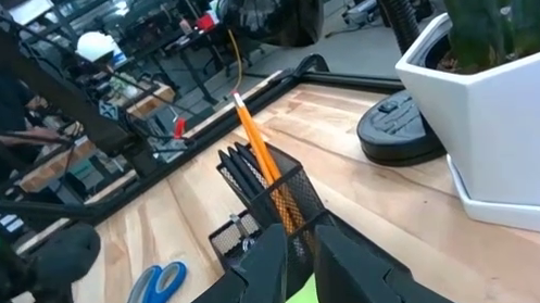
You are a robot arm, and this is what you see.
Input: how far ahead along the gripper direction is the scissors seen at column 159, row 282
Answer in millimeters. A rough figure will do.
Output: Around 254 mm forward.
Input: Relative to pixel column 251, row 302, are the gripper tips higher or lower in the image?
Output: In the image, the gripper tips appear higher than pixel column 251, row 302.
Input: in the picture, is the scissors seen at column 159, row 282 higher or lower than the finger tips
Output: In the picture, the scissors seen at column 159, row 282 appears lower than the finger tips.
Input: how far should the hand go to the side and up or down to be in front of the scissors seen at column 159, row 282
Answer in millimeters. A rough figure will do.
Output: 146 mm left and 203 mm down, then it's aligned.
